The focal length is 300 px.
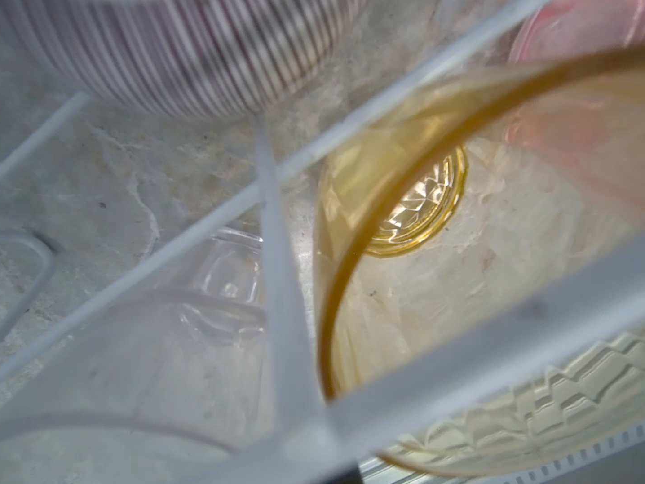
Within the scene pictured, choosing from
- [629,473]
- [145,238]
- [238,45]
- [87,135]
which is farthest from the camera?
[629,473]

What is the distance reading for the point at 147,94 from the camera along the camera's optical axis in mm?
62

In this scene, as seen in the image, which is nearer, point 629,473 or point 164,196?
point 164,196

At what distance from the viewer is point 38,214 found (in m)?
0.122

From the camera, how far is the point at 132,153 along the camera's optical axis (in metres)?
0.117

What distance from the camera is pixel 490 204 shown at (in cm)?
14.8

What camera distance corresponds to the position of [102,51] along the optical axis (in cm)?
5.2

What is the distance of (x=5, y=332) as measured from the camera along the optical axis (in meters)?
0.143

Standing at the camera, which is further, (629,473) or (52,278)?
(629,473)

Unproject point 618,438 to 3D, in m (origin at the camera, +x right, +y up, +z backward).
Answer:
(0.238, -0.148, -0.250)

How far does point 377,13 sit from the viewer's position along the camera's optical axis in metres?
0.109

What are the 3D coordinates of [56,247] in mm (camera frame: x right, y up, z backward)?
(-118, -2, -129)

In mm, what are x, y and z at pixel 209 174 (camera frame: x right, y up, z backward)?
(-48, 26, -125)

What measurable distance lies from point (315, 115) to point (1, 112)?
0.377 ft

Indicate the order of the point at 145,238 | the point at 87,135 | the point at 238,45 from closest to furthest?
the point at 238,45, the point at 87,135, the point at 145,238

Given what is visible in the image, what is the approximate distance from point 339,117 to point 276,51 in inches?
2.50

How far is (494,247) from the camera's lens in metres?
0.159

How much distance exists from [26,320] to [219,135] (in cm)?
13.2

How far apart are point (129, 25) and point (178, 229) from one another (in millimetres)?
94

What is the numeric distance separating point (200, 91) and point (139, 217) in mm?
86

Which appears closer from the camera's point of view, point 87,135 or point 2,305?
point 87,135

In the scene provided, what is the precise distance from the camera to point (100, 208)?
12.4 centimetres
